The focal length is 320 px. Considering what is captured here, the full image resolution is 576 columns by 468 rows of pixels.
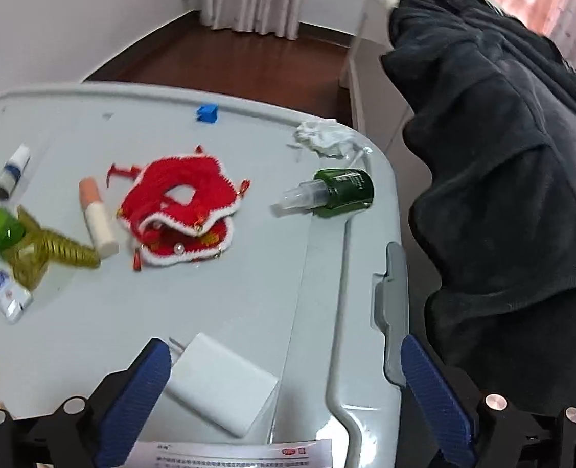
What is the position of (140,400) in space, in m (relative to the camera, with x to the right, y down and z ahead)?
(-0.045, 0.050, 0.078)

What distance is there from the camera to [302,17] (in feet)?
5.164

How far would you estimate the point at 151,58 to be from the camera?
49.01 inches

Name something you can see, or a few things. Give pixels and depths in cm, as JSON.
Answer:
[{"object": "printed white sachet", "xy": [242, 466], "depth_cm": 12.7}, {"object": "dark quilted coat", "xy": [538, 209], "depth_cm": 15.6}, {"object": "white charger", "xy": [222, 383], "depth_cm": 14.7}, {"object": "blue clip", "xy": [206, 112], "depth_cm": 31.3}, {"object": "pale grey lid-like table", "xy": [89, 325], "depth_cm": 17.4}, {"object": "green spray bottle", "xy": [335, 191], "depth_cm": 25.6}]

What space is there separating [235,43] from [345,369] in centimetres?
175.2

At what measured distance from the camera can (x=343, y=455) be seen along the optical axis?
152 millimetres

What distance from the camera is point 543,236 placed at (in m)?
0.148

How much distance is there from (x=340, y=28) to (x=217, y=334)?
1.986 meters

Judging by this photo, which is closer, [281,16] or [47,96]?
[47,96]

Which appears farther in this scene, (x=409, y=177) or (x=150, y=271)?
(x=409, y=177)

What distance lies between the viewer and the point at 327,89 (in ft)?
4.111

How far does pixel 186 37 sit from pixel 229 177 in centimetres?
170.1

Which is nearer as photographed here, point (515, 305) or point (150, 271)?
point (515, 305)

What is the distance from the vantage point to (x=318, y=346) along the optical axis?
19.7 cm

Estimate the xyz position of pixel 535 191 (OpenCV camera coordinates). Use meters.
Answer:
(0.165, -0.032, 0.160)

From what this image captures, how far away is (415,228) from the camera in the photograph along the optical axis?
0.900 feet

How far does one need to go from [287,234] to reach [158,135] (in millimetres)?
179

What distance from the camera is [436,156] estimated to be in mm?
295
